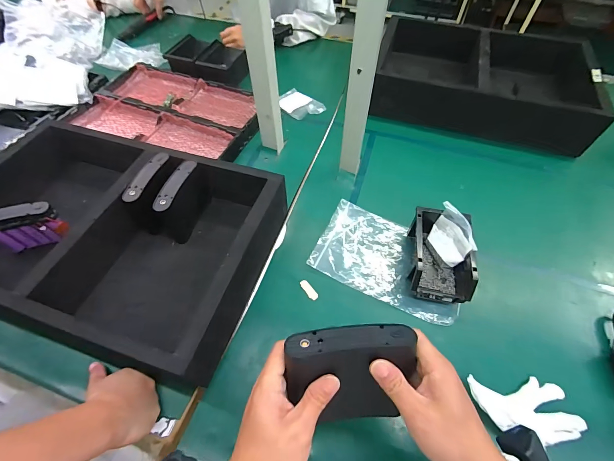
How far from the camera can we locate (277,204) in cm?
56.6

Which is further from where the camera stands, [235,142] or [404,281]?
[235,142]

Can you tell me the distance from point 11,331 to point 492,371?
2.625ft

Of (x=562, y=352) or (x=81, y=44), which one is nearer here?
(x=562, y=352)

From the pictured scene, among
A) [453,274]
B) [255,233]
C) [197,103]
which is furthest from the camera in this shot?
[197,103]

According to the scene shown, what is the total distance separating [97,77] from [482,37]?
3.754 feet

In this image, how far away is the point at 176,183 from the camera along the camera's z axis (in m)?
0.546

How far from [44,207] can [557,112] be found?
105.0cm

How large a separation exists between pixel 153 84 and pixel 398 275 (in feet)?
3.032

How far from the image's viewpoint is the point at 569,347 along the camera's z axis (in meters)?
0.522

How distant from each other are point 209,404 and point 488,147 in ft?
2.702

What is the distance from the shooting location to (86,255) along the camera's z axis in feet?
1.664

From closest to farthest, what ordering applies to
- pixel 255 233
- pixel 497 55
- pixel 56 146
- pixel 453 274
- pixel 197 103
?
pixel 255 233
pixel 453 274
pixel 56 146
pixel 197 103
pixel 497 55

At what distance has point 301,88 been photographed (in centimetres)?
118.3

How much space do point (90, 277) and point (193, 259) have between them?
0.559ft

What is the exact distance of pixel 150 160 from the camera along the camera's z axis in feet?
1.917

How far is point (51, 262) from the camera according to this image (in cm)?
46.3

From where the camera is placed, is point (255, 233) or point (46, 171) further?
point (46, 171)

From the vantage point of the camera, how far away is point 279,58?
1.117 m

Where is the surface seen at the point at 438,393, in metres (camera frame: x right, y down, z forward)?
(0.117, 0.145, 0.269)

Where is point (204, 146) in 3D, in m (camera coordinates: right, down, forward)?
(-0.263, -0.216, 0.778)

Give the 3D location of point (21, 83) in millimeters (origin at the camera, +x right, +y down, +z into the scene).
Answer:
(-742, -383, 785)

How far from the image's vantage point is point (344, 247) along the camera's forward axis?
60.4 centimetres
